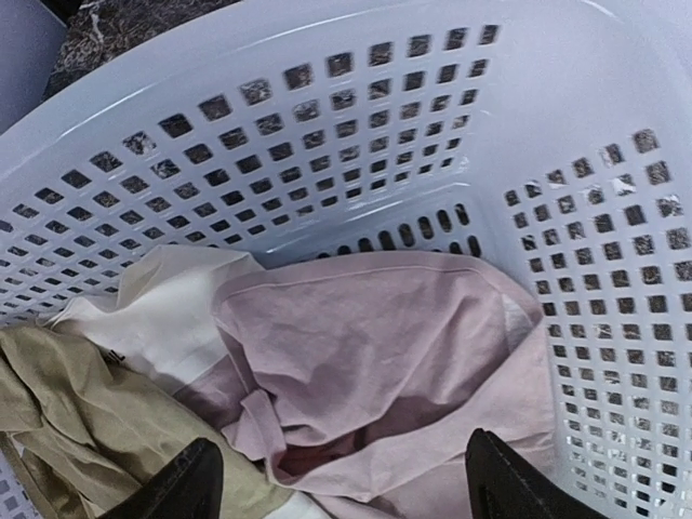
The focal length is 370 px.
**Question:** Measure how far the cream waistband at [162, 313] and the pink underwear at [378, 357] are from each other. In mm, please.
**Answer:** 93 mm

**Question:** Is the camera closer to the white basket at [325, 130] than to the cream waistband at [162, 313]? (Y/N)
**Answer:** Y

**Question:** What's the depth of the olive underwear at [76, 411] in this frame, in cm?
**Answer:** Looks like 13.6 cm.

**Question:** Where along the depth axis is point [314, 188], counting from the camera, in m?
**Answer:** It's roughly 0.133 m from the lens.

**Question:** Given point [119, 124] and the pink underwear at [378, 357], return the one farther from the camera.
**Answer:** That's the pink underwear at [378, 357].

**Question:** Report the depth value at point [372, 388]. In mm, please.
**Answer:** I'd say 147 mm.

